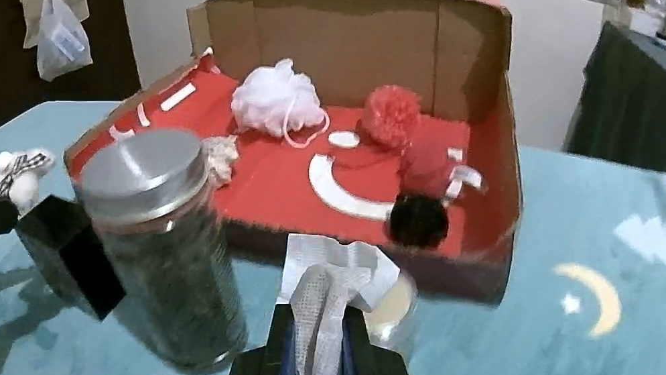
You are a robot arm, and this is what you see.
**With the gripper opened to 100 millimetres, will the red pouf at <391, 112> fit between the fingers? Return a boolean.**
True

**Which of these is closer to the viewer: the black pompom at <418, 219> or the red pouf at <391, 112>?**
The black pompom.

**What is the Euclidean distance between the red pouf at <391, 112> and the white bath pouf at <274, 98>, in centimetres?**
Best guess: 11.4 centimetres.

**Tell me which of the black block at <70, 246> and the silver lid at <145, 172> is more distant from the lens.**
Looks like the black block.

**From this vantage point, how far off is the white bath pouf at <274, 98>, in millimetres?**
Roughly 394 millimetres from the viewpoint.

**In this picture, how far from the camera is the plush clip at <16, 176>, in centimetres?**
That's 16.9 centimetres.

